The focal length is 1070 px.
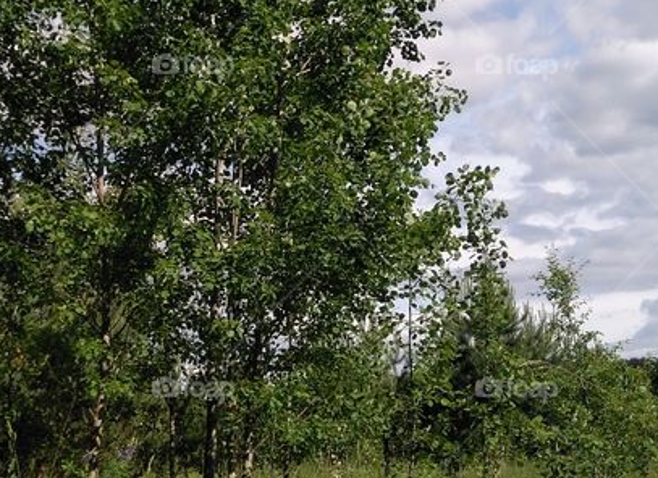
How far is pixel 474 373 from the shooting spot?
39.0 feet

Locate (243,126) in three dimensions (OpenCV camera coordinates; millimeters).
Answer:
(-863, -1131, 10689)

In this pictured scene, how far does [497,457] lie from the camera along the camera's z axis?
12035 millimetres

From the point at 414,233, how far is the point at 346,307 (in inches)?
43.9

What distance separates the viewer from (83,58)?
36.5 ft

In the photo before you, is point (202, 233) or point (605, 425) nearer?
point (202, 233)

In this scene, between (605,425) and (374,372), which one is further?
(605,425)

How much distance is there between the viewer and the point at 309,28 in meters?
12.4

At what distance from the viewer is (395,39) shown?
49.9ft

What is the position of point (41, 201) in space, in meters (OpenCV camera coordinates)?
(-3.01, -0.39, 10.89)

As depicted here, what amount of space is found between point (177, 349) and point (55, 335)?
1303 millimetres

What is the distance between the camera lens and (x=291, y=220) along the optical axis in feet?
36.1

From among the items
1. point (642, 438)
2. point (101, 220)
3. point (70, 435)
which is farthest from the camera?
point (642, 438)

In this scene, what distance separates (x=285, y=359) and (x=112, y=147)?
2947mm

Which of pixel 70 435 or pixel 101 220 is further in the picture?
pixel 70 435

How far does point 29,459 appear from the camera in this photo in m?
13.4

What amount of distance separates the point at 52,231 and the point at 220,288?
1878 millimetres

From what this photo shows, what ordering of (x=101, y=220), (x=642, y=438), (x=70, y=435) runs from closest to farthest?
(x=101, y=220) → (x=70, y=435) → (x=642, y=438)

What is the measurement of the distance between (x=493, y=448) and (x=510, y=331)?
4.02 m

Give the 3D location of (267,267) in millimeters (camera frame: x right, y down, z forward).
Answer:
(-641, 286, 11030)

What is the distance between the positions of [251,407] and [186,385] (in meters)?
0.91

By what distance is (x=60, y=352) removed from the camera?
1150cm

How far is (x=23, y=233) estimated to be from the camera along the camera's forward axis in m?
12.2
